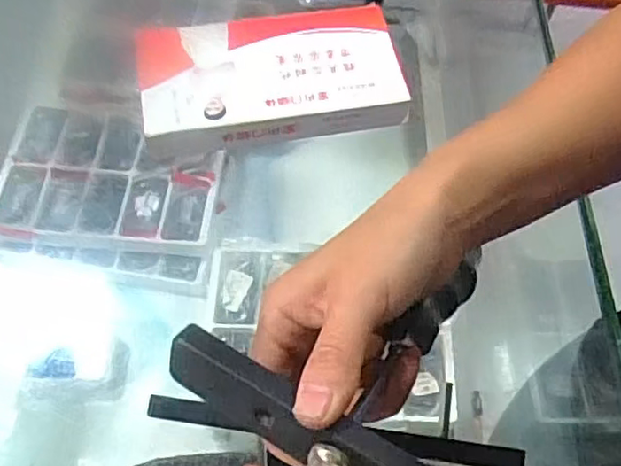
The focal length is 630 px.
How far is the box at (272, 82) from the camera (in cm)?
42.2
